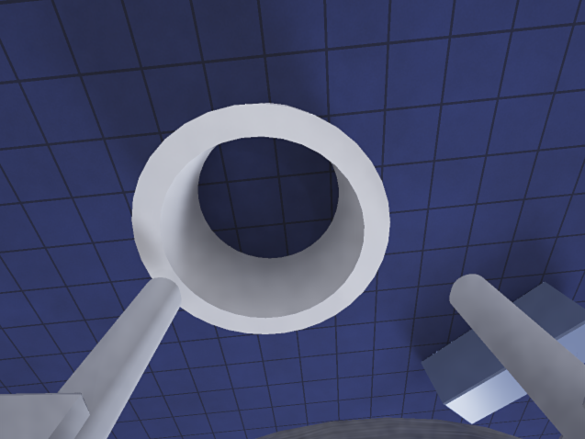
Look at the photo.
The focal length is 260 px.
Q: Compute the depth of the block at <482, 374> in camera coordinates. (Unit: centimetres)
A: 16.7 cm
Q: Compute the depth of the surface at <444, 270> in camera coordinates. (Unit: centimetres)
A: 16.8 cm
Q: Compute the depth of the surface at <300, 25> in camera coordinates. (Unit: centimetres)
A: 11.2 cm
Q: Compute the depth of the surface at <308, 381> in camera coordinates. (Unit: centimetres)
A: 20.6 cm
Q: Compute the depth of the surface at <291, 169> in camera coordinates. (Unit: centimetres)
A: 13.7 cm
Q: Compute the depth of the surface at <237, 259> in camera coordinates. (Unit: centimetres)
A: 14.9 cm
